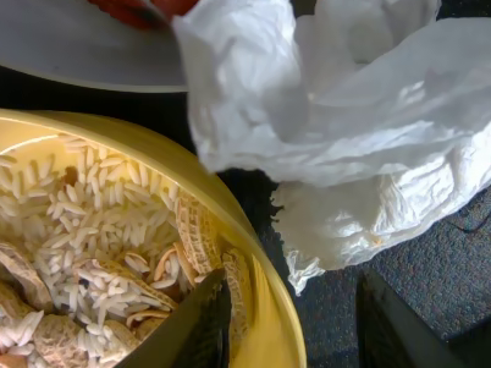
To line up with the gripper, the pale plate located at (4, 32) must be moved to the right in this image.
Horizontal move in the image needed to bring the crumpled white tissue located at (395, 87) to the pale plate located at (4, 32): left.
